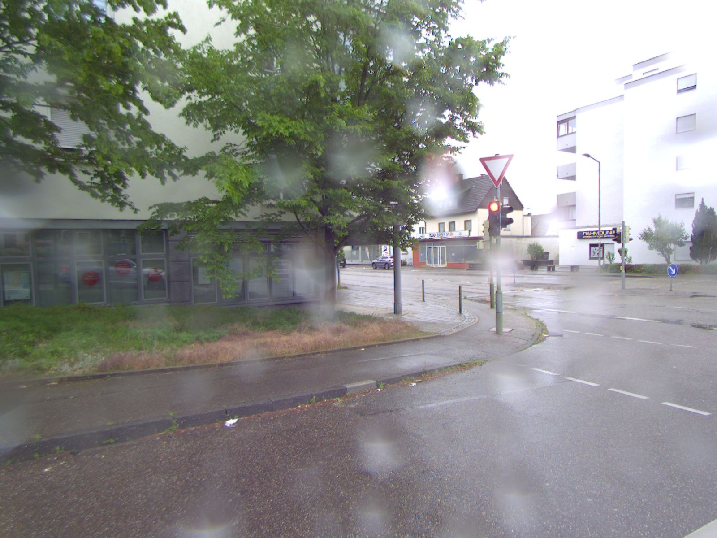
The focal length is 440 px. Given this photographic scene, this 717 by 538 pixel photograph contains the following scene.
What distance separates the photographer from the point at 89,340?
6.44 m

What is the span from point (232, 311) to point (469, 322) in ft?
20.6

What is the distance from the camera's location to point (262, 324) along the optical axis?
30.0 feet

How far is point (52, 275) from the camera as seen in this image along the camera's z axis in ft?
34.2

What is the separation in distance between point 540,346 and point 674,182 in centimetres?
3173

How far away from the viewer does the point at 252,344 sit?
280 inches

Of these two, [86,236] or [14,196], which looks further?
[86,236]

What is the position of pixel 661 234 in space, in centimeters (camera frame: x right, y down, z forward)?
(2129, -233, 3018)

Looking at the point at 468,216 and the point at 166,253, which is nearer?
the point at 166,253

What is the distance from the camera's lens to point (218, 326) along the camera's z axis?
8059 millimetres

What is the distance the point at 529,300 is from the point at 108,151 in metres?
16.7

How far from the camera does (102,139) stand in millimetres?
6648

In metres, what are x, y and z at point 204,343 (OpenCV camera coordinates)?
(-2.29, 1.07, 6.66)

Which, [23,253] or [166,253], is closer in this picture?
[23,253]

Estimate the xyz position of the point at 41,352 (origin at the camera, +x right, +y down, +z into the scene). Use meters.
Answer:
(-4.04, 1.03, 5.81)

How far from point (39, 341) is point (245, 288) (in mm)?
6171

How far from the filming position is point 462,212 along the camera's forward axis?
170 feet

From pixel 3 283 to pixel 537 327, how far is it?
12.2 metres

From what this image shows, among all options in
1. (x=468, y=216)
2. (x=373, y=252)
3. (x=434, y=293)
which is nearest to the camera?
(x=434, y=293)

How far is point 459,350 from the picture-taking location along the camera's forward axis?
26.8 ft

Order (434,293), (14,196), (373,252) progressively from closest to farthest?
1. (14,196)
2. (434,293)
3. (373,252)

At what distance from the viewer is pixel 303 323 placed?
8.53m

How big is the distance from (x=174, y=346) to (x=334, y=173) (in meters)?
3.90
